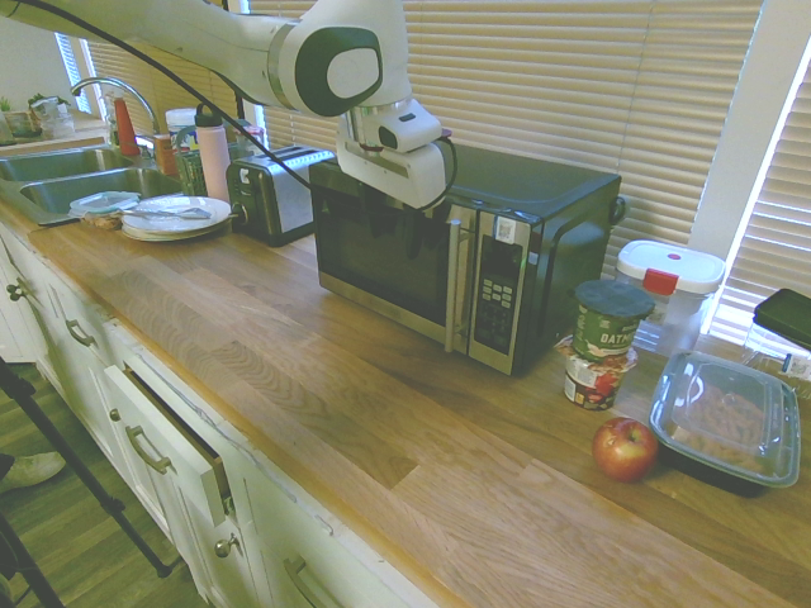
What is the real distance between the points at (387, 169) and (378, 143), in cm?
4.7
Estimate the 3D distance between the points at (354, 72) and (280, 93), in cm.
8.0
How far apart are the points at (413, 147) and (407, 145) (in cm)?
0.9
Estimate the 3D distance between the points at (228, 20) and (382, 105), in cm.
18.1
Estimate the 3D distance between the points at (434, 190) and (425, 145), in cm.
5.5
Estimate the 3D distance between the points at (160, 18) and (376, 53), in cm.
20.6
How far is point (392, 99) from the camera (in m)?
0.58
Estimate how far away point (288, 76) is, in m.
0.50
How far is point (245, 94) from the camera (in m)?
0.58
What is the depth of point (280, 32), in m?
0.51
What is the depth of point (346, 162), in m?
0.72
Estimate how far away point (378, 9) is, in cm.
52.6
